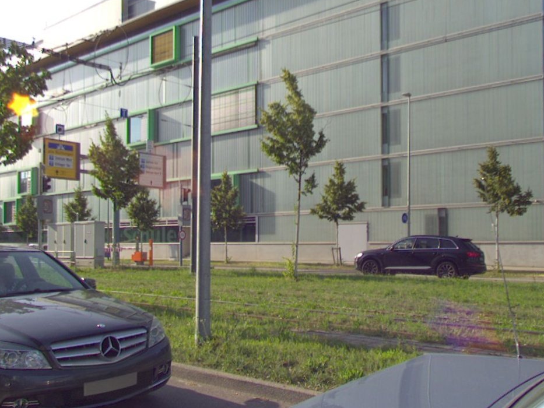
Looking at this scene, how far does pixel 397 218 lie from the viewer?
4061 centimetres

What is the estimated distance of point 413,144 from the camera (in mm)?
40296

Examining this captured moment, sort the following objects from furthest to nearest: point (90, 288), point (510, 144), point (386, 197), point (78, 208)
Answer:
point (78, 208)
point (386, 197)
point (510, 144)
point (90, 288)

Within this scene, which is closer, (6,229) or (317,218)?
(317,218)

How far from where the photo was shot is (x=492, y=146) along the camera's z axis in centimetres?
3687

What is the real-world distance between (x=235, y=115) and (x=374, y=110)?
43.5ft

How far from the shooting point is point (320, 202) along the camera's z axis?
44.7 metres

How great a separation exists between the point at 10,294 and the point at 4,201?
76.7 meters

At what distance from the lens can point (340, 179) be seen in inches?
1453

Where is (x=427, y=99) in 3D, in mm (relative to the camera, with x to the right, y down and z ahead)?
(10352, -6737, 39801)

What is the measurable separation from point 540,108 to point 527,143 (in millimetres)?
2106

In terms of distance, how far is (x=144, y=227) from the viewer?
48955 millimetres

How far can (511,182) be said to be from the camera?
30.8m

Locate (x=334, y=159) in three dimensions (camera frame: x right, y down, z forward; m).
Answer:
(4.69, -3.18, 44.04)

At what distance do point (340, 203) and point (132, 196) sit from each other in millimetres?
15481

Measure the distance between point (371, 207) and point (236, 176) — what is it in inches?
515

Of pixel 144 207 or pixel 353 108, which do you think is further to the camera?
pixel 144 207

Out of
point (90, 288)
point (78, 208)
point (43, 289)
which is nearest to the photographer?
point (43, 289)

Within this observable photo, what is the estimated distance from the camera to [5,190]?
2997 inches

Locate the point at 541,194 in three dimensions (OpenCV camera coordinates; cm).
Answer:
(1578, -52, 3513)

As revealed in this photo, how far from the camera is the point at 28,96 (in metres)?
11.8

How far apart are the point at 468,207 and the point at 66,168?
82.6ft

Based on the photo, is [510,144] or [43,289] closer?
[43,289]
